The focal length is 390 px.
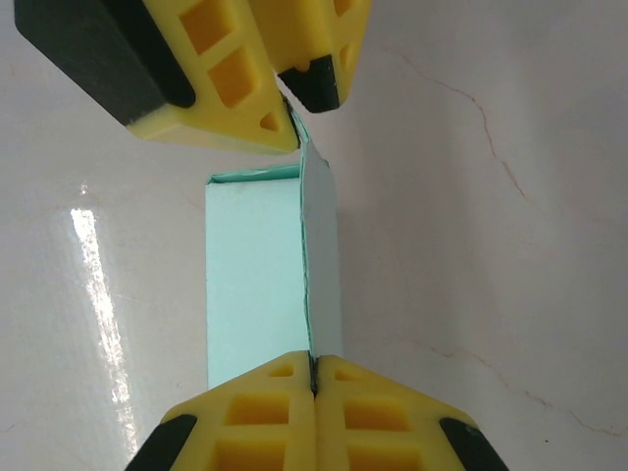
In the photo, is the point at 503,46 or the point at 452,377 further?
the point at 503,46

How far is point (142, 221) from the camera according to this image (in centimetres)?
22.6

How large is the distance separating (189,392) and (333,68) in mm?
193

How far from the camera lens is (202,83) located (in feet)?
0.244

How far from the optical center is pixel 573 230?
23.6 cm

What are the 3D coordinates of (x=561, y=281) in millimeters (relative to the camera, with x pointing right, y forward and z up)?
(152, 233, -28)

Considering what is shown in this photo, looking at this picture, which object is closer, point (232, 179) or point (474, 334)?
point (232, 179)

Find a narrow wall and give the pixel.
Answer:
(323, 266)

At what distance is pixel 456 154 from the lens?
0.237 metres

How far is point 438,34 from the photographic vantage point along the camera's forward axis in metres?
0.244

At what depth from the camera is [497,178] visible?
0.777 feet

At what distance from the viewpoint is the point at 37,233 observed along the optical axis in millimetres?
224

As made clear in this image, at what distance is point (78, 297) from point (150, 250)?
49 millimetres

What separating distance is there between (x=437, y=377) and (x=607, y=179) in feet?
0.538

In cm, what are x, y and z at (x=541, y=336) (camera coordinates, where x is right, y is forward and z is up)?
(13.7, 22.9, -6.0)

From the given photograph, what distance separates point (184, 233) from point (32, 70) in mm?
137

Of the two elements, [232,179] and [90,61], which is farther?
[232,179]

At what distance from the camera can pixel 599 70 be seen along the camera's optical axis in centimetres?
24.6
